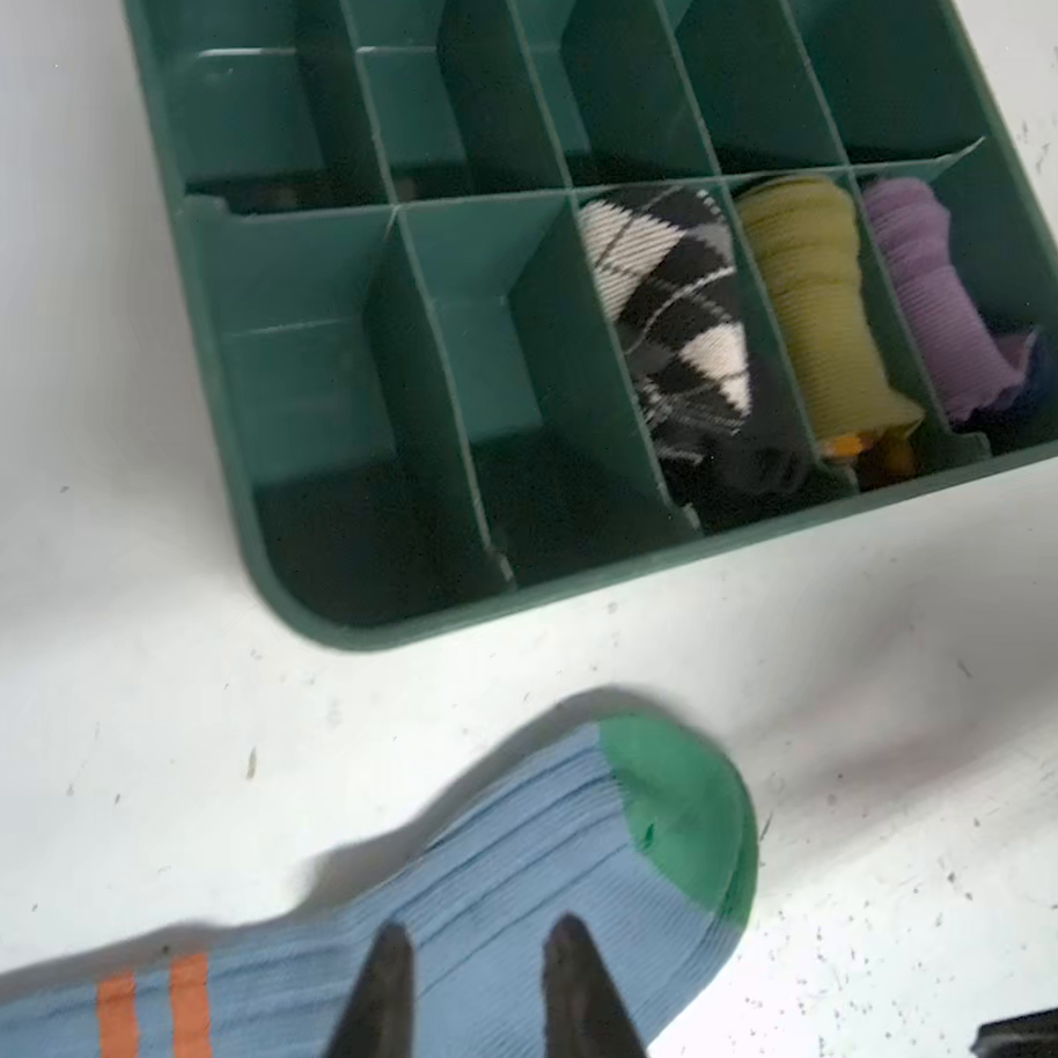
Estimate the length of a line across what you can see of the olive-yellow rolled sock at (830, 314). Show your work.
Physical size: about 8.8 cm
Edges: (784, 178), (874, 440)
Size in pixels = sqrt((874 - 784)^2 + (440 - 178)^2) = 277 px
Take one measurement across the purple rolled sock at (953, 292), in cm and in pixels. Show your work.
Physical size: about 8.6 cm
Edges: (907, 178), (1001, 408)
Size in pixels = sqrt((1001 - 907)^2 + (408 - 178)^2) = 248 px
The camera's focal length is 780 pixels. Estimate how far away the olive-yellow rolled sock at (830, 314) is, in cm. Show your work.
Depth = focal length * physical size / size in pixels = 780 * 8.8 / 277 = 24.8 cm
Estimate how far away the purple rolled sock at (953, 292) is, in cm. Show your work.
Depth = focal length * physical size / size in pixels = 780 * 8.6 / 248 = 27.0 cm
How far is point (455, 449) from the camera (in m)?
0.227
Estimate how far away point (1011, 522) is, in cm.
36.3
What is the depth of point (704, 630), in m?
0.305
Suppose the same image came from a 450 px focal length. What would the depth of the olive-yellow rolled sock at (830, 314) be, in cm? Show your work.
Depth = focal length * physical size / size in pixels = 450 * 8.8 / 277 = 14.3 cm
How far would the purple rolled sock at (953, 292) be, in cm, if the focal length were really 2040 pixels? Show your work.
Depth = focal length * physical size / size in pixels = 2040 * 8.6 / 248 = 70.7 cm
